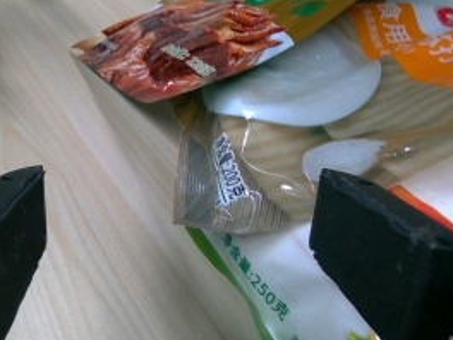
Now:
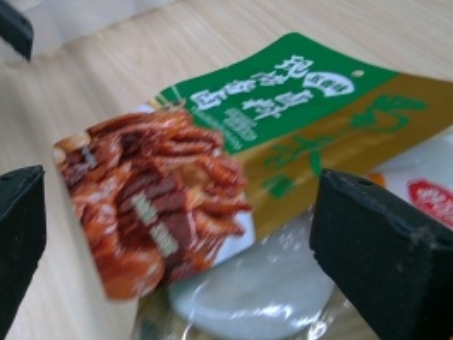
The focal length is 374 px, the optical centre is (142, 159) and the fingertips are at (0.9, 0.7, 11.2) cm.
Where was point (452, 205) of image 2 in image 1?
out of view
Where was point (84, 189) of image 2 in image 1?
[109, 64]
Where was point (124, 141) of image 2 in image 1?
[143, 24]
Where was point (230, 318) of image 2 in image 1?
[282, 108]
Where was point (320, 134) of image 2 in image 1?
out of view
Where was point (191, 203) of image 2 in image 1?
[223, 37]
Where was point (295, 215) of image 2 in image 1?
[331, 18]
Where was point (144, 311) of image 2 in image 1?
[189, 133]
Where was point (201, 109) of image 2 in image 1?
out of view
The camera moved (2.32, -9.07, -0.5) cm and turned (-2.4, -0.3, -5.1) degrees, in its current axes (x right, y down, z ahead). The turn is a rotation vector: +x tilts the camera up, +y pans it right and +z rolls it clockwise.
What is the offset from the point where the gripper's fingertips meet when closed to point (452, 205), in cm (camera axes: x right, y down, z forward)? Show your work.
In image 1: out of view, so can't triangulate
Estimated depth: about 19.2 cm
Right of the camera: about 16.1 cm
Down from the camera: about 2.4 cm
From the fingertips = (right, down, depth) - fingertips = (16.1, 2.4, 19.2) - (0.9, 0.7, 11.2) = (15.2, 1.7, 8.0) cm
Would the fingertips close on that exact spot? no
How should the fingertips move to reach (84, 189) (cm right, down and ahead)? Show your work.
In image 1: (109, 64)
Lens distortion: small
Corrected for the turn = (109, 64) rotated by (2.4, 0.3, 5.1) degrees = (120, 45)
Disparity in y = 45 - 189 = -144 px
Pixels from centre = 45 - 159 = -114 px
Depth = (focal length * move down - pixels from centre * move ahead) / disparity = (374 * (-9.07) - (-114) * (-0.5)) / (-144) = (-3392.18 - 57) / (-144) = -3449.18 / (-144) = 24.0 cm
Right of the camera = (x - centre x) * depth / focal length = (84 - 142) * 24.0 / 374 = -3.7 cm
Down from the camera = (y - centre y) * depth / focal length = (189 - 159) * 24.0 / 374 = 1.9 cm
From the fingertips = (right, down, depth) - fingertips = (-3.7, 1.9, 24.0) - (0.9, 0.7, 11.2) = (-4.6, 1.2, 12.8) cm
Would the fingertips close on that exact spot? no
